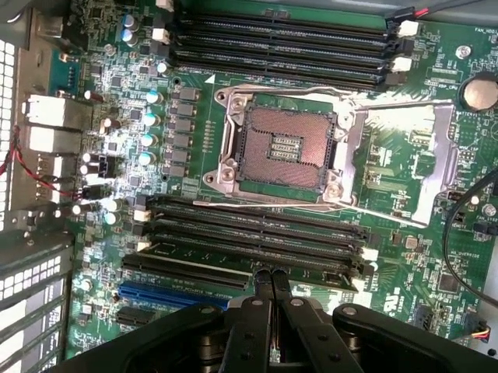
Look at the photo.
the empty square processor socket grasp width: 6.0 cm.
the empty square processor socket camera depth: 20.3 cm.
